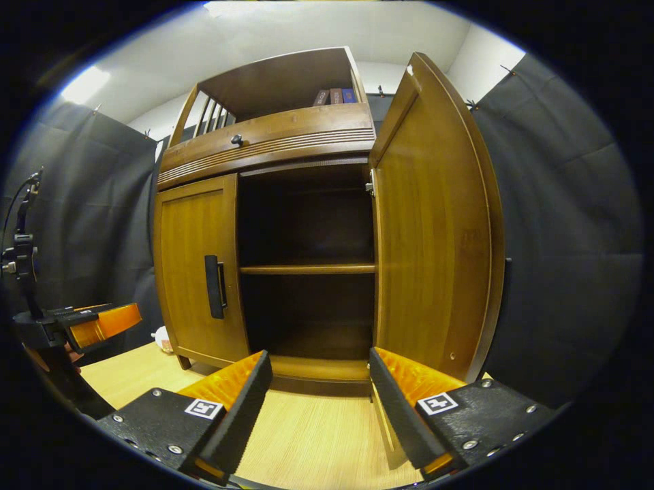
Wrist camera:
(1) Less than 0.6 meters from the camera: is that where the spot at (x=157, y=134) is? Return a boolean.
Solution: False
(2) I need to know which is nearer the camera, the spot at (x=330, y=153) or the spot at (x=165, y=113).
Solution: The spot at (x=330, y=153)
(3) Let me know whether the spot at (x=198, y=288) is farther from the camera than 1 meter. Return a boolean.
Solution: False
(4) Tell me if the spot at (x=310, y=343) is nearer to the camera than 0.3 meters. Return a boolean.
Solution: False
